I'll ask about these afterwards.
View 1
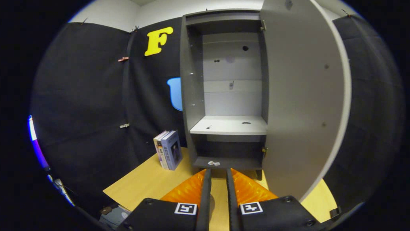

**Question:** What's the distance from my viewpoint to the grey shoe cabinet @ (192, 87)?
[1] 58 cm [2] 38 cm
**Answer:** 1

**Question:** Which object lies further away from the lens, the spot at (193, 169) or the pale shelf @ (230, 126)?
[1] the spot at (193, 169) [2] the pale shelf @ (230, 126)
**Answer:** 1

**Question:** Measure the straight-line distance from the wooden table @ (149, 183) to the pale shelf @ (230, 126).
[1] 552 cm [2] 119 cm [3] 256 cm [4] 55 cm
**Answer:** 4

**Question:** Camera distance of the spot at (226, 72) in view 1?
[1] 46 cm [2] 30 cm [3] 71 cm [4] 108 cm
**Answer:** 3

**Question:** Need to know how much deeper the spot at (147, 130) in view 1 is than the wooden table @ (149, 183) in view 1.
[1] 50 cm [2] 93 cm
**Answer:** 1

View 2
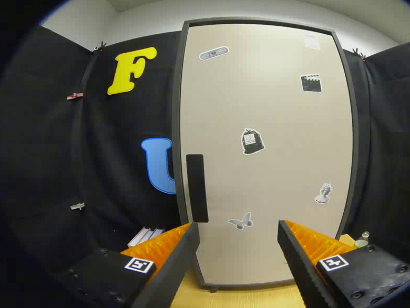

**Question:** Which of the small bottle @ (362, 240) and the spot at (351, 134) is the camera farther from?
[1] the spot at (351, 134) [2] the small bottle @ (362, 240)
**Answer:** 2

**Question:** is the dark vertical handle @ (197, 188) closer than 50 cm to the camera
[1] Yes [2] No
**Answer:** 1

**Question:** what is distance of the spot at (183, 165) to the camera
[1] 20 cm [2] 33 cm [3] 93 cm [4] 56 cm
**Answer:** 2

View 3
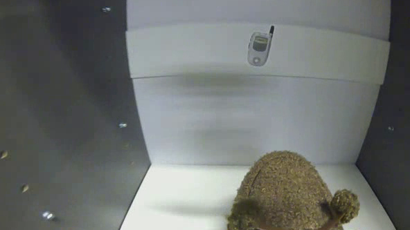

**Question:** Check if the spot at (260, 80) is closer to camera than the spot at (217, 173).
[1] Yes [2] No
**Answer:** 1

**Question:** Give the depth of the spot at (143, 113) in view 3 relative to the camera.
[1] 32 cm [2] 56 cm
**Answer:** 1

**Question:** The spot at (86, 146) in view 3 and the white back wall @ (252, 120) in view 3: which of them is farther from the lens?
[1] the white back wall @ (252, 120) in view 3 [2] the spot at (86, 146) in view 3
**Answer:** 1

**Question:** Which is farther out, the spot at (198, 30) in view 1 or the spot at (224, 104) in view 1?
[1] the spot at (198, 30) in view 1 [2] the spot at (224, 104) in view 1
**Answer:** 2

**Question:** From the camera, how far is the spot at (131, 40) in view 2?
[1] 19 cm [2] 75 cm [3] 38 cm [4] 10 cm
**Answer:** 2

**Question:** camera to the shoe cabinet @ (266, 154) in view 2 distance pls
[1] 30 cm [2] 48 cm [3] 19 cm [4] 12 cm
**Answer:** 1

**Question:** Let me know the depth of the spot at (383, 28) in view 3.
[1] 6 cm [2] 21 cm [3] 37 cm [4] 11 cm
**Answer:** 2

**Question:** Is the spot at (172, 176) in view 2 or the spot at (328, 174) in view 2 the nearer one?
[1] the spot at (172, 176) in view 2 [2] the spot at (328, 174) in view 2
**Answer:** 2

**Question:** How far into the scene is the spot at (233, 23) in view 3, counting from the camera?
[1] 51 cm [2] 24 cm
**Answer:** 2

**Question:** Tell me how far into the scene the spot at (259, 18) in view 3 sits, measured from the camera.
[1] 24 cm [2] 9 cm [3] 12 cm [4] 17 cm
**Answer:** 1

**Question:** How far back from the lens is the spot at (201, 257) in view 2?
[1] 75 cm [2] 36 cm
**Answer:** 2

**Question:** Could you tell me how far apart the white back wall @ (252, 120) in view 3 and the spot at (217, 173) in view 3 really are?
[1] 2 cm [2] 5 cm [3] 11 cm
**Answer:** 3

